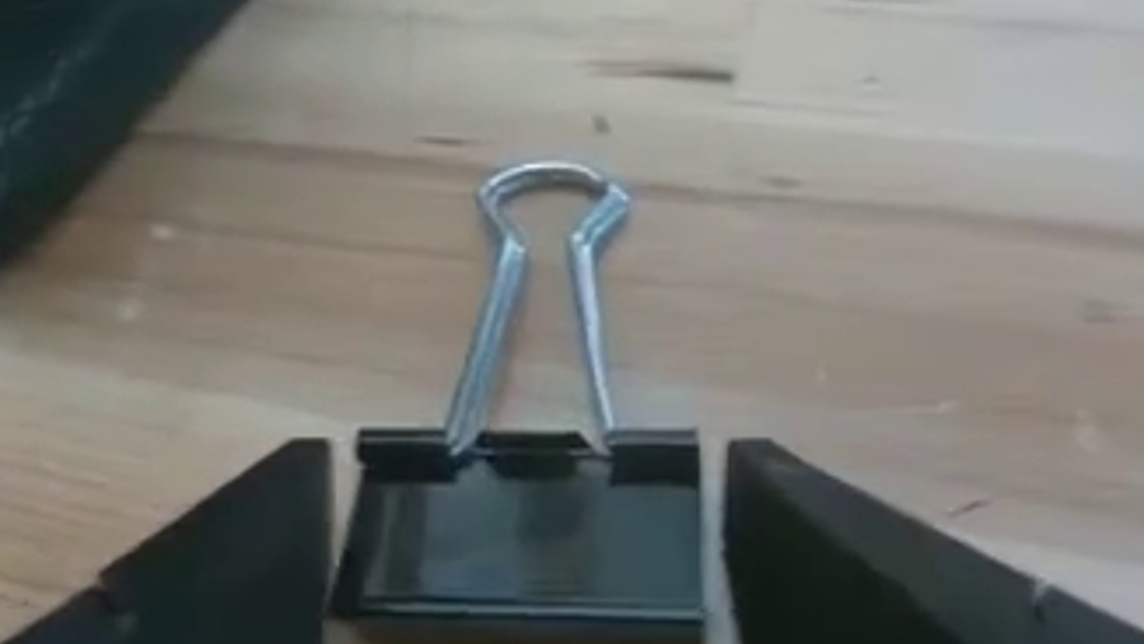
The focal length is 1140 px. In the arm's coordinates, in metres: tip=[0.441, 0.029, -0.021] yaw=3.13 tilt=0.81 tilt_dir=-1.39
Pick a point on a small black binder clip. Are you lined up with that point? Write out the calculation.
Small black binder clip: at (523, 526)
Where the gripper would land if lowered straight down: (535, 482)
Offset right in the image: about -0.001 m
Offset up in the image: about -0.004 m
Image right, in the arm's axes = (cos(yaw), sin(yaw)) = (cos(3.13), sin(3.13)) = (-1.000, 0.012)
Image up, in the arm's axes = (-sin(yaw), cos(yaw)) = (-0.012, -1.000)
Move = offset right * image right + offset up * image up = -0.001 * (-1.000, 0.012) + (-0.004) * (-0.012, -1.000) = (0.001, 0.004) m
Target = tip + move = (0.441, 0.029) + (0.001, 0.004) = (0.442, 0.033) m
Length of the move = sqrt(0.001^2 + 0.004^2) = 0.004 m
Lined up (within 0.02 m)? 0.004 < 0.02, so yes
